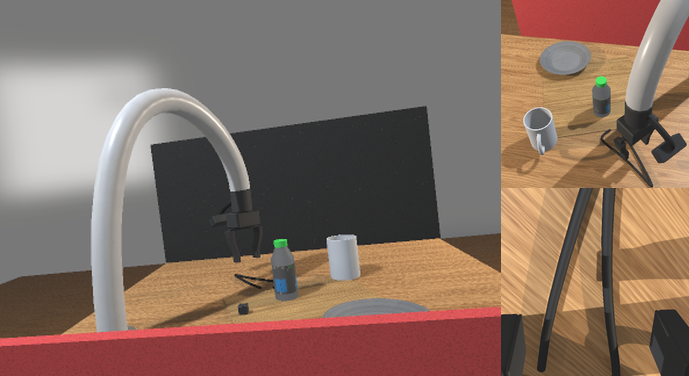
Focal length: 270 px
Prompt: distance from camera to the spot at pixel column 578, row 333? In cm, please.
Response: 19.9 cm

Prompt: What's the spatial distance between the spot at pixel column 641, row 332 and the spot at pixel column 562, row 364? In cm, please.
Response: 6.7 cm

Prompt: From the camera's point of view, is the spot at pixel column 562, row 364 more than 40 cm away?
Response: no

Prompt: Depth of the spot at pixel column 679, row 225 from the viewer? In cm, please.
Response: 16.4 cm

